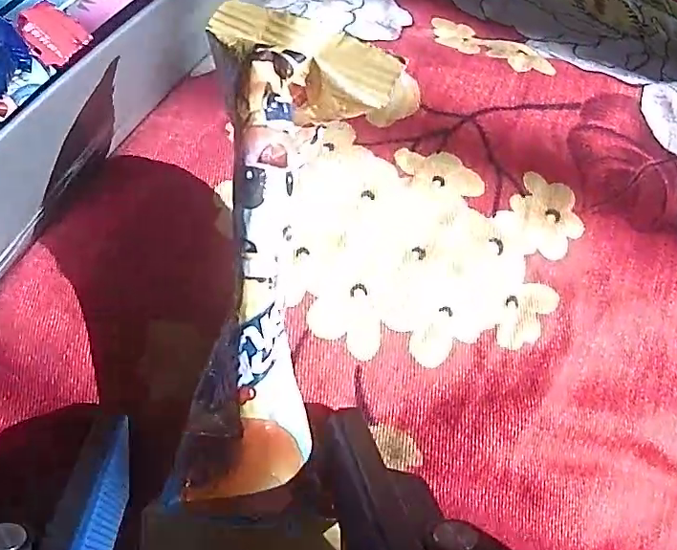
**What is the depth value of the spot at <179, 39>?**
15.5cm

**camera to the spot at <512, 300> distance pls**
13.2cm

**I need to know: is the spot at <639, 77> over 7cm from the camera?**
yes

**Please compare the spot at <335, 205> and the spot at <597, 94> and say which is nearer to the camera.**
the spot at <335, 205>

**What distance separates the spot at <385, 338> from the spot at <512, 300>?**
3.2cm

**Does the spot at <30, 70> sit beyond the 6cm mark from the camera?**
yes

